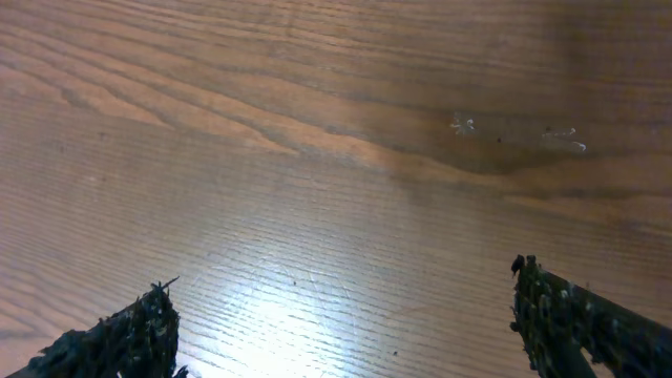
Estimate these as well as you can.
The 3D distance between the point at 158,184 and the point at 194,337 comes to 11.7 centimetres.
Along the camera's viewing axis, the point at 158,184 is 25.7 centimetres out.
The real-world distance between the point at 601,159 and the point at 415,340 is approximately 16.4 centimetres.
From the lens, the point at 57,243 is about 26.8 centimetres away.
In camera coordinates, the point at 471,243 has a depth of 22.0 centimetres.
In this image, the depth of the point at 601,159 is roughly 21.1 centimetres.
